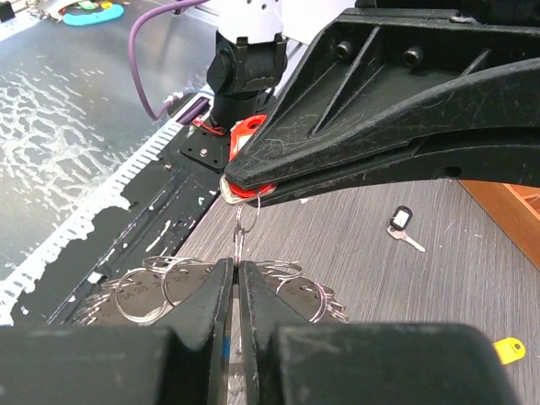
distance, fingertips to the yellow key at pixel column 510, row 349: 39.2 cm
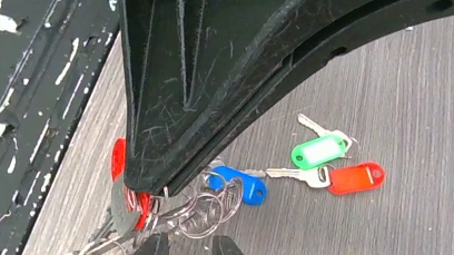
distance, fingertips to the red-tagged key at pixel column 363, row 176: 25.5 cm
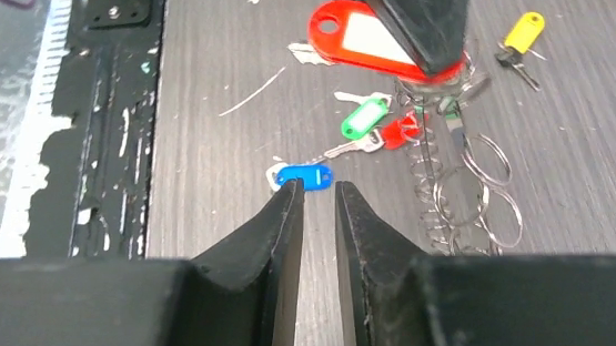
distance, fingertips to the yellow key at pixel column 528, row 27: 36.4 cm
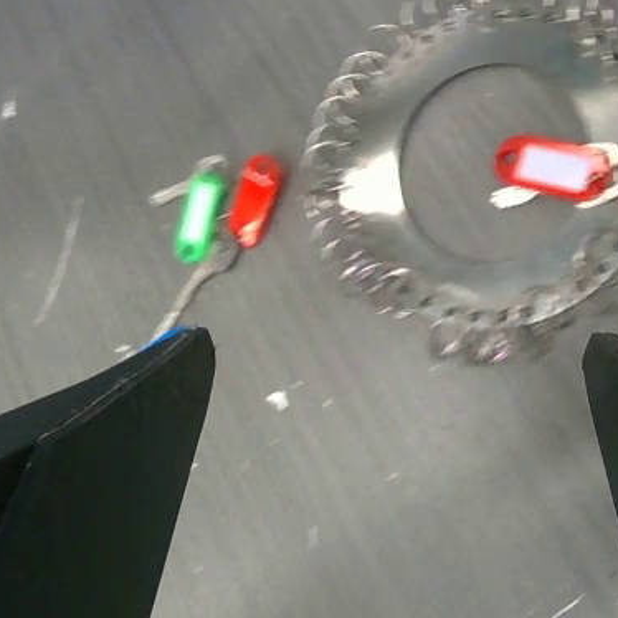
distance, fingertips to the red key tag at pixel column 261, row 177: 18.9 cm
